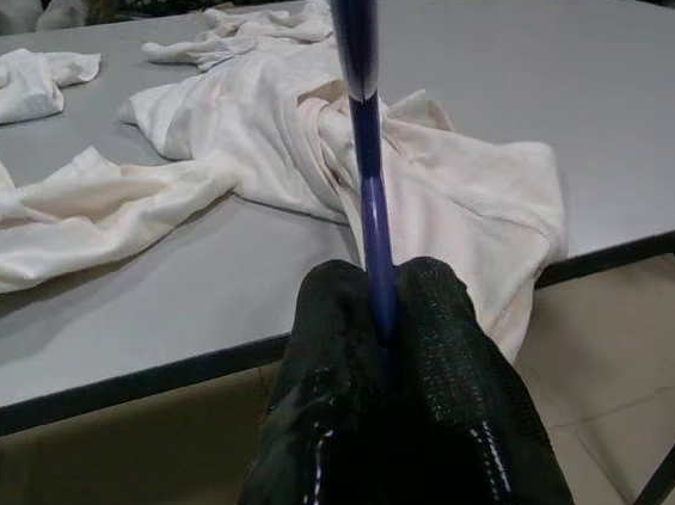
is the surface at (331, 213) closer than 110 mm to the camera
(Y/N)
N
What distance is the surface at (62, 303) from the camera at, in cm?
23.6 cm
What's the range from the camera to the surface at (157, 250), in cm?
26.6 cm
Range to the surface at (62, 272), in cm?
23.6 cm
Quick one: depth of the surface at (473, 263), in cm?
20.2 cm
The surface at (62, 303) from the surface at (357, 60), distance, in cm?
22.3 cm
